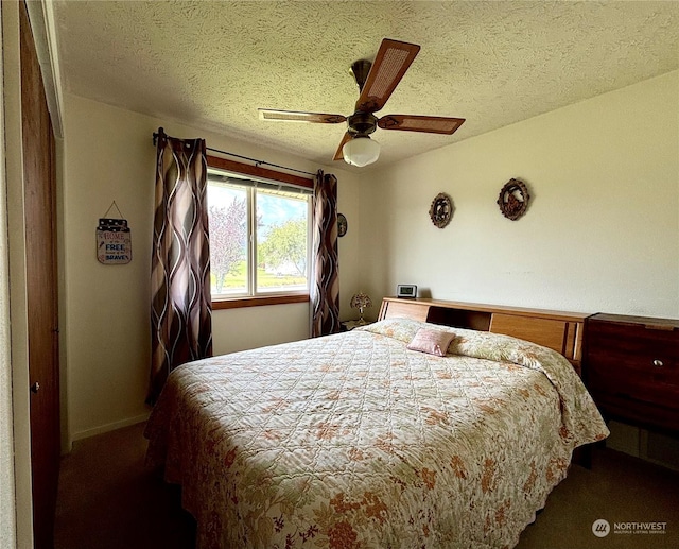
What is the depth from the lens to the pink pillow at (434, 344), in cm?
228.5
